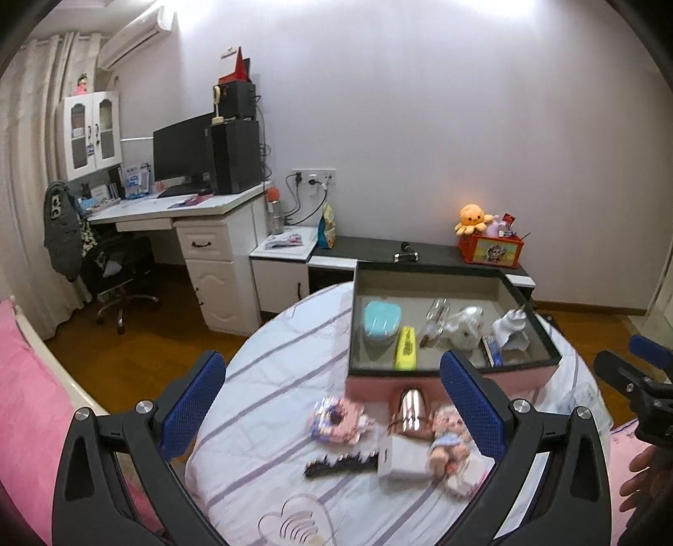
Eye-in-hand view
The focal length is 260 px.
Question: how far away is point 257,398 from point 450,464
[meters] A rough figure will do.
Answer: Approximately 0.22 meters.

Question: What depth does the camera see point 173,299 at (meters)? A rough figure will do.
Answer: 1.64 meters.

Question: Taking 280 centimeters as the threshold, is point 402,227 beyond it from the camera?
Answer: No.

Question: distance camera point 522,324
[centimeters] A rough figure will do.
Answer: Estimated at 29 centimeters.

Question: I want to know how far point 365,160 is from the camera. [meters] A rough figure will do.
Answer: It's 1.30 meters away.

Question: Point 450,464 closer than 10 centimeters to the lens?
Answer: No.

